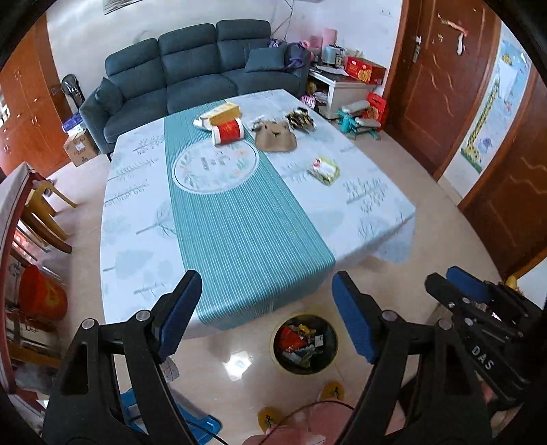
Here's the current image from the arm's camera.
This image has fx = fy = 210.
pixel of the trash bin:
<305, 344>
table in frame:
yes
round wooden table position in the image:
no round wooden table visible
